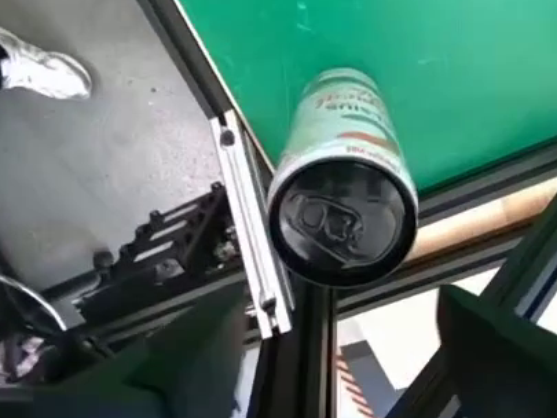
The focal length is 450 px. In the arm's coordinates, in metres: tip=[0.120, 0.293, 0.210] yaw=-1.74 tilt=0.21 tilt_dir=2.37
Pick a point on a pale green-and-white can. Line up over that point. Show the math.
Pale green-and-white can: pixel (341, 211)
Spot straight below the gripper: (350, 221)
Error right in the image ≈ -0.003 m
Error up in the image ≈ 0.004 m
Image right, in the arm's axes = (cos(yaw), sin(yaw)) = (cos(-1.74), sin(-1.74)) = (-0.168, -0.986)
Image up, in the arm's axes = (-sin(yaw), cos(yaw)) = (0.986, -0.168)
Move = error right × image right + error up × image up = -0.003 × (-0.168, -0.986) + 0.004 × (0.986, -0.168) = (0.004, 0.002) m
Goal = tip + move = (0.120, 0.293) + (0.004, 0.002) = (0.124, 0.295) m
Length of the move = √(0.004² + 0.002²) = 0.004 m
Lined up to begin with (within 0.02 m)? 0.004 < 0.02, so yes
